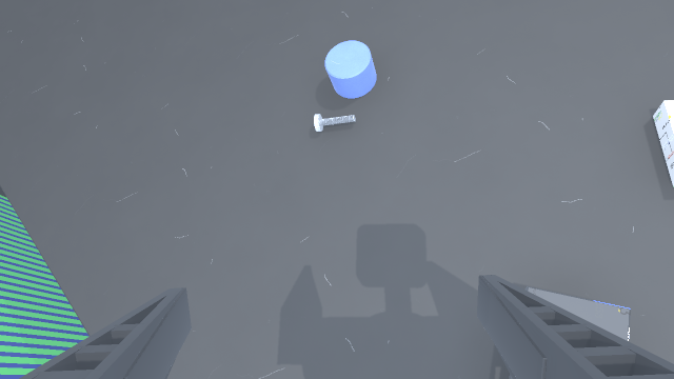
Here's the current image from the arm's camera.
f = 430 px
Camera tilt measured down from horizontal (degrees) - 62 deg
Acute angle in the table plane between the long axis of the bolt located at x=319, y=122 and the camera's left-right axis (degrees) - 1 deg
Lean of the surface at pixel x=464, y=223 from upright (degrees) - 90 deg
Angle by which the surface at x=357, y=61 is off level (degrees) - 0 deg
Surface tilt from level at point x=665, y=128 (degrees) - 90 deg
